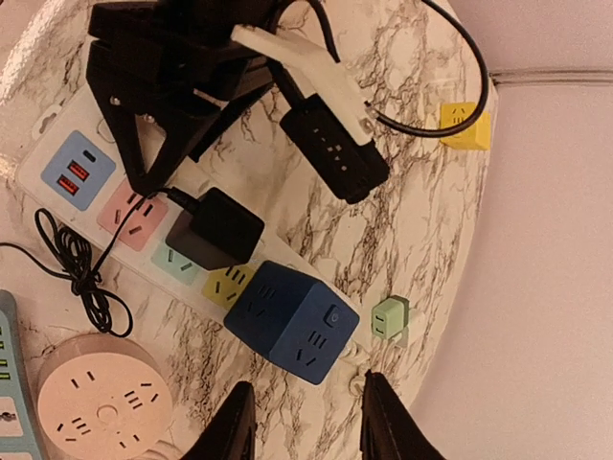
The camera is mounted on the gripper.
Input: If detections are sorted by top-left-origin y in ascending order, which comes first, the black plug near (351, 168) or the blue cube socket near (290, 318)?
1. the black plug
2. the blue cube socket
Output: 1. the black plug
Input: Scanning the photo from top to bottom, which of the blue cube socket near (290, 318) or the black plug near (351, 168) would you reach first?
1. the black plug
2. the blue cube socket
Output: 1. the black plug
